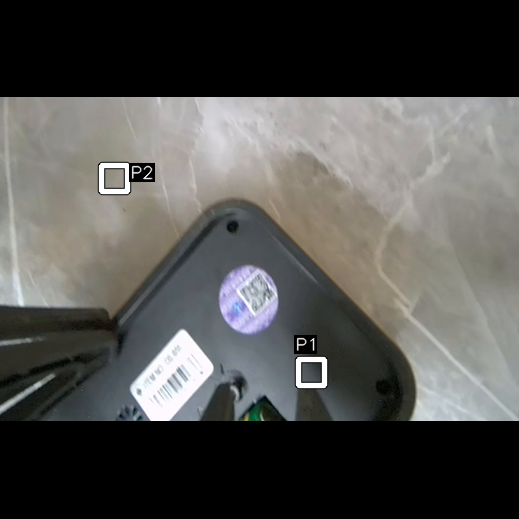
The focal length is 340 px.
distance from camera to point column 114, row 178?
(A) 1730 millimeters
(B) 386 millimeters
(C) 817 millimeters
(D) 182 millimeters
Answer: (D) 182 millimeters
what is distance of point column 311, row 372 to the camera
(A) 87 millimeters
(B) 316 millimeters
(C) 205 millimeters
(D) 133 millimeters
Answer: (D) 133 millimeters
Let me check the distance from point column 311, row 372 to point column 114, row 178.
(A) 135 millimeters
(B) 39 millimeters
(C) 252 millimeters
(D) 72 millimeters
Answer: (A) 135 millimeters
